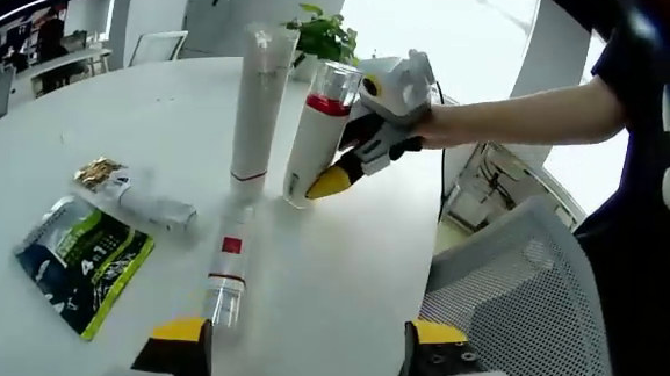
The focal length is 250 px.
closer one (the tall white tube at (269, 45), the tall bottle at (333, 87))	tall white tube
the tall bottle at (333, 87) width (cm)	4
